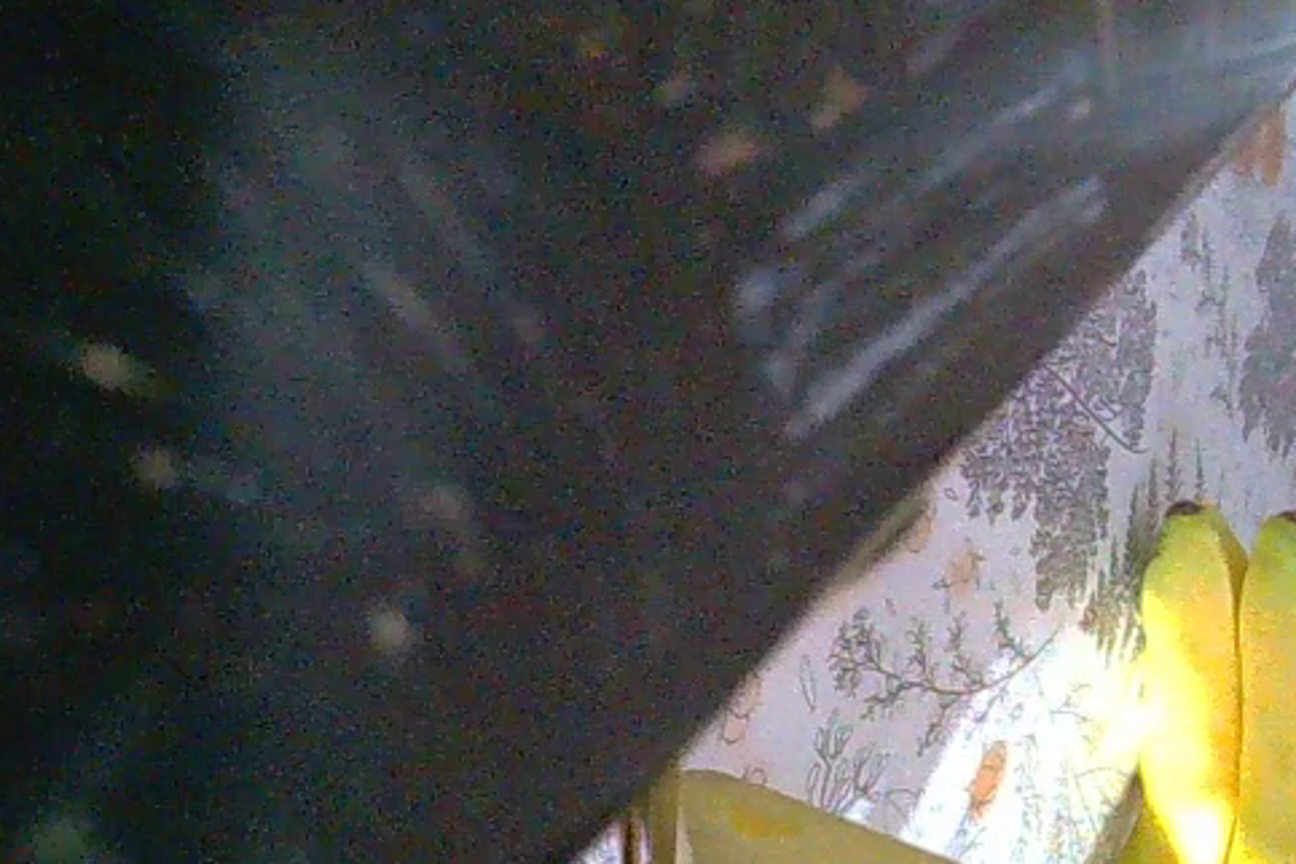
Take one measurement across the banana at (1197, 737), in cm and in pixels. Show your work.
Physical size: about 3.1 cm
Edge pixels: (1145, 733), (1238, 741)
Size in the image = sqrt((1238 - 1145)^2 + (741 - 733)^2) = 93 px
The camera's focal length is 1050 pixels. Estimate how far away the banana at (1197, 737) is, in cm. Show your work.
Distance from the camera = focal length * physical size / size in the image = 1050 * 3.1 / 93 = 35.0 cm
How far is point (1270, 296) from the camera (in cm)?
41.4
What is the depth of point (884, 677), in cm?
22.3
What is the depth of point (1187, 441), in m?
0.360
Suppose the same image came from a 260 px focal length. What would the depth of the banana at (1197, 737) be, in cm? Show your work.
Distance from the camera = focal length * physical size / size in the image = 260 * 3.1 / 93 = 8.7 cm
